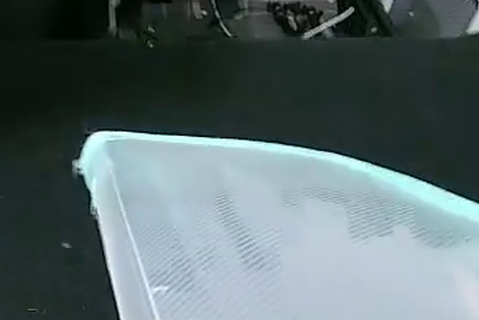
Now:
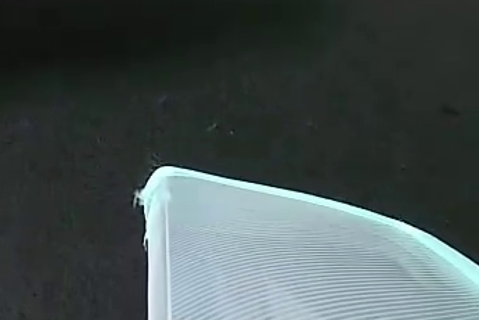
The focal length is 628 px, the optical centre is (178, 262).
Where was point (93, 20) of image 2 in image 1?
[0, 70]
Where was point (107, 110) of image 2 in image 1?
[13, 163]
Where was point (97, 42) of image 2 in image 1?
[4, 93]
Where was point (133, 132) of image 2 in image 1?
[40, 186]
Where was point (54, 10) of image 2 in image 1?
out of view
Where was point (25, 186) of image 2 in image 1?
out of view
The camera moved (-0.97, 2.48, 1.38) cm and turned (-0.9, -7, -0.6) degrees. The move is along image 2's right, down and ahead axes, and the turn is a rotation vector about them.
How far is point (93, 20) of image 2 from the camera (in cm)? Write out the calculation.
Match in image 1: (0, 70)
Lens distortion: small
Corrected for the turn = (0, 70) rotated by (0.9, 7, 0.6) degrees = (82, 63)
Disparity in y = 63 - 20 = 43 px
Pixels from centre = 63 - 262 = -199 px
Depth = (focal length · move down - pixels from centre · move ahead) / disparity = (628 · 2.48 - (-199) · 1.38) / 43 = (1557.44 - (-274.62)) / 43 = 1832.06 / 43 = 42.6 cm
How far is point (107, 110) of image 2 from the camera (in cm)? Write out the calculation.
Match in image 1: (13, 163)
Lens distortion: small
Corrected for the turn = (13, 163) rotated by (0.9, 7, 0.6) degrees = (94, 154)
Disparity in y = 154 - 110 = 44 px
Pixels from centre = 154 - 262 = -108 px
Depth = (focal length · move down - pixels from centre · move ahead) / disparity = (628 · 2.48 - (-108) · 1.38) / 44 = (1557.44 - (-149.04)) / 44 = 1706.48 / 44 = 38.8 cm
